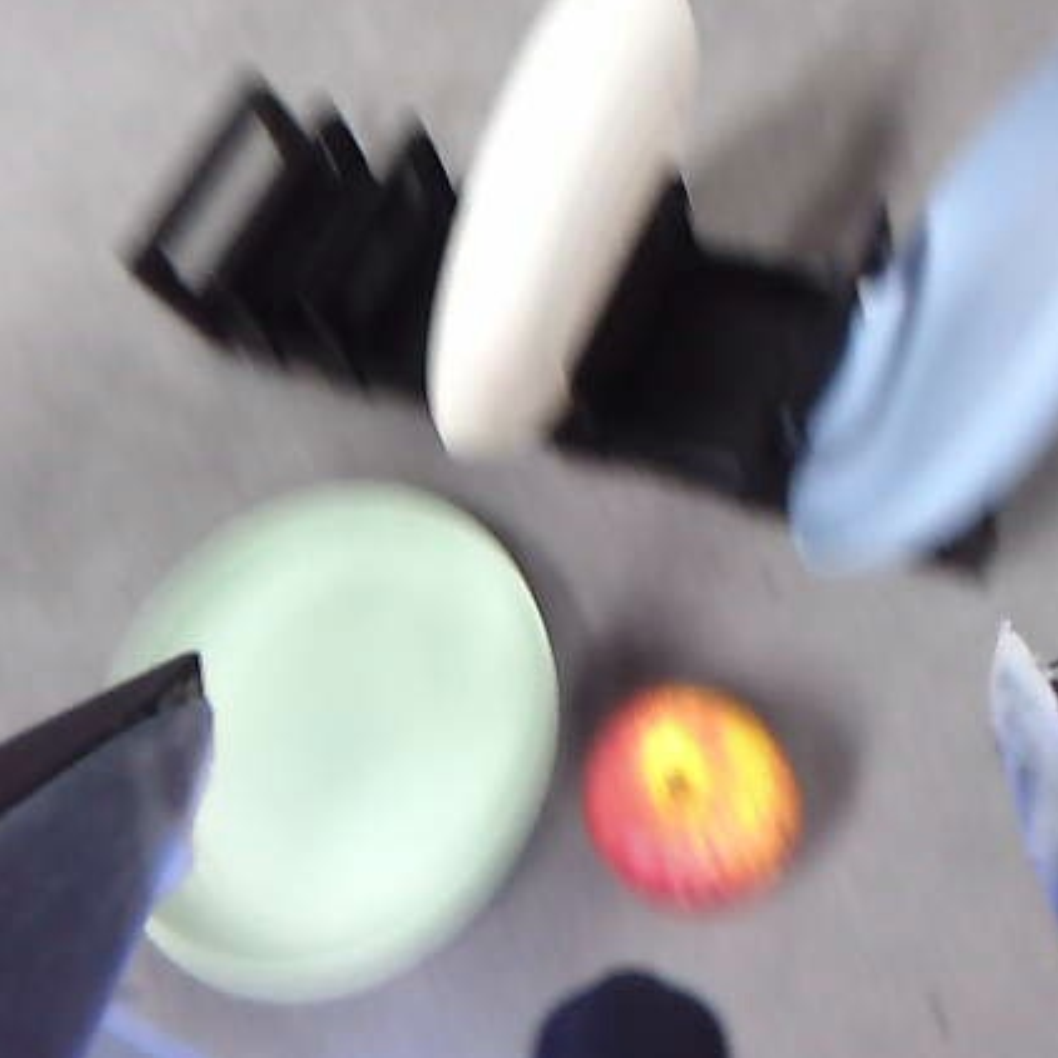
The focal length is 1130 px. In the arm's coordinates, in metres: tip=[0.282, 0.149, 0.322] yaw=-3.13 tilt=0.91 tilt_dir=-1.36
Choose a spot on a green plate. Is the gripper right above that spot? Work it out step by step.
Green plate: pixel (362, 623)
Going straight down, the gripper lands at: (815, 966)
Gap right in the image ≈ -0.185 m
Gap up in the image ≈ 0.139 m
Image right, in the arm's axes = (cos(yaw), sin(yaw)) = (cos(-3.13), sin(-3.13)) = (-1.000, -0.012)
Image up, in the arm's axes = (-sin(yaw), cos(yaw)) = (0.012, -1.000)
Move = gap right × image right + gap up × image up = -0.185 × (-1.000, -0.012) + 0.139 × (0.012, -1.000) = (0.187, -0.137) m
Goal = tip + move = (0.282, 0.149) + (0.187, -0.137) = (0.469, 0.012) m
Distance to move = √(0.187² + (-0.137)²) = 0.232 m
Lined up (within 0.02 m)? 0.232 ≥ 0.02, so no
